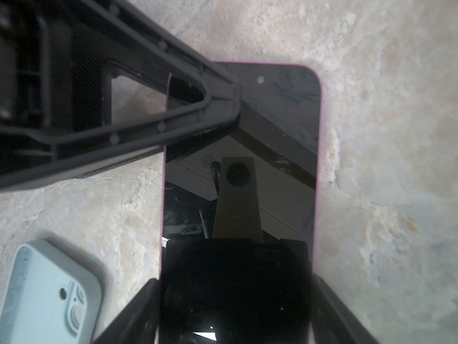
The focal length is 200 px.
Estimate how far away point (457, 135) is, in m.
0.084
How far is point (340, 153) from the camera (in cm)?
9.6
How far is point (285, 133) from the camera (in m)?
0.098
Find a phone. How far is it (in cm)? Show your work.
Location: (239, 206)
Opposite edges: (163, 205), (314, 213)
Span in pixels = √((314 − 163)² + (213 − 205)²) = 151 px
Physical span ≈ 7.7 cm
Distance from the camera = focal length × physical span ÷ span in pixels = 200 × 7.7 ÷ 151 = 10.2 cm
